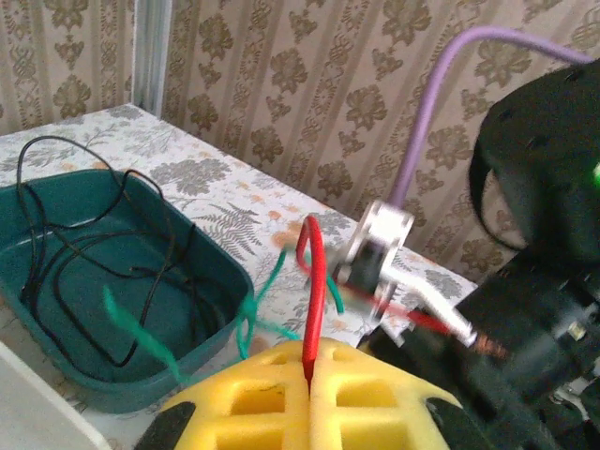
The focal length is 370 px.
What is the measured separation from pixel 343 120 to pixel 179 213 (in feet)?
1.086

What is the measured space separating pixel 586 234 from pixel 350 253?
9.2 centimetres

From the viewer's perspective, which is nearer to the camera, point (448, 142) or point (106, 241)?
point (106, 241)

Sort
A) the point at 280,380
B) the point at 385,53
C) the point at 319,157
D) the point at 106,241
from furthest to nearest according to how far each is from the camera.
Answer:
the point at 319,157, the point at 385,53, the point at 106,241, the point at 280,380

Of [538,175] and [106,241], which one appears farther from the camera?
[106,241]

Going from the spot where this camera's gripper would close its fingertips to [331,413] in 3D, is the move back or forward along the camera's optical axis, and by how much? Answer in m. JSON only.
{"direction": "back", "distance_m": 0.034}

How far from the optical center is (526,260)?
0.184m

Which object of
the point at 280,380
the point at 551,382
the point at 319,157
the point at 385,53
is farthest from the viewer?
the point at 319,157

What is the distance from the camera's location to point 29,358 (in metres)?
0.290

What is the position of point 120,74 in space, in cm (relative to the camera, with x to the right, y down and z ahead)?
(-32.4, -26.8, 64.1)

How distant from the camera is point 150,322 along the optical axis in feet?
1.136

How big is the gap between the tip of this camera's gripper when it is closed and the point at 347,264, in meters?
0.075

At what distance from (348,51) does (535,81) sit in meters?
0.434

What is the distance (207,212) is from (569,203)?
43.6 cm

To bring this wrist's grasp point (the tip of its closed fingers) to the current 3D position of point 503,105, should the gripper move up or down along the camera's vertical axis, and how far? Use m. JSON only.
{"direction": "up", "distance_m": 0.088}

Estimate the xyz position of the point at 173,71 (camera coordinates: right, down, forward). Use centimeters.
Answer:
(-24.0, -28.6, 67.4)

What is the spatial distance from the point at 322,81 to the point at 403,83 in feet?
0.413

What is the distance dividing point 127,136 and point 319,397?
24.24 inches

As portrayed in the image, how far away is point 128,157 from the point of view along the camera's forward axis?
0.539 metres

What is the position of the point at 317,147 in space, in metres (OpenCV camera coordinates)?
(0.025, -0.136, 0.636)

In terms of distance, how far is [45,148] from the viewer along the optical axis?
0.494m

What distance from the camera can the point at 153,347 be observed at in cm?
32.2

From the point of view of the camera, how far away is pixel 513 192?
0.144m

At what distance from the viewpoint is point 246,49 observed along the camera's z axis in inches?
23.68

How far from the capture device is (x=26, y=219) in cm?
35.0

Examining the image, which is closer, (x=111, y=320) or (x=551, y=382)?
(x=551, y=382)

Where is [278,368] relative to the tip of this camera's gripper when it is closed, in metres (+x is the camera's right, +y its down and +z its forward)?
(-0.007, -0.005, -0.018)
